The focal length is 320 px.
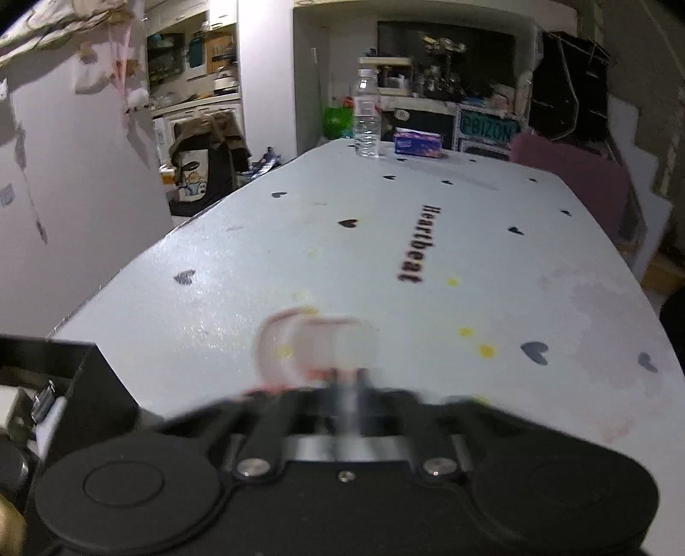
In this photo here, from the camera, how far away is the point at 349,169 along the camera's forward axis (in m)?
0.636

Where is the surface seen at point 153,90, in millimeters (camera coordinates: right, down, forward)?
(-2029, -2136, 2309)

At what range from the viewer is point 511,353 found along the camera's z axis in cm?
24.2

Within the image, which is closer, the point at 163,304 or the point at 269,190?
the point at 163,304

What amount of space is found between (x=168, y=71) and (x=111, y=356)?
11.033ft

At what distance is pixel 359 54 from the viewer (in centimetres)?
178.5

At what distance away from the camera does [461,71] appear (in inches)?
57.28

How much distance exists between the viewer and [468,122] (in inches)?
59.45

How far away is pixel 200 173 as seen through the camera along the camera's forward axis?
3.943ft

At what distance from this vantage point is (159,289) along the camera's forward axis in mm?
309

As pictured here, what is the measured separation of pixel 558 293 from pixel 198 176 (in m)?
1.368

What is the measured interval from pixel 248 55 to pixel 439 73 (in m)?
1.221

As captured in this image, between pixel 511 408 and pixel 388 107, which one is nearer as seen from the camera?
pixel 511 408

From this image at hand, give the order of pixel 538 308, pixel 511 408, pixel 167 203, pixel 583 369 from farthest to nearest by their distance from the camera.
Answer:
1. pixel 167 203
2. pixel 538 308
3. pixel 583 369
4. pixel 511 408

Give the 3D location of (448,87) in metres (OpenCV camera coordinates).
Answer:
(0.561, -1.194, 1.470)

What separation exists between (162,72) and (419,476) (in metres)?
3.622

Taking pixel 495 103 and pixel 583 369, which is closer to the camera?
pixel 583 369

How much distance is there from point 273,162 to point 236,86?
0.677m

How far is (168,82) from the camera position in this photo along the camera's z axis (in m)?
2.247

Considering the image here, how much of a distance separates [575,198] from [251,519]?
82.2 cm

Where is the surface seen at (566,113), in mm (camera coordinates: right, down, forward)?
(1119, -946, 1159)

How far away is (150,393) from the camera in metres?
0.204

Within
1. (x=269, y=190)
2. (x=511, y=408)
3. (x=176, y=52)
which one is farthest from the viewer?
(x=176, y=52)
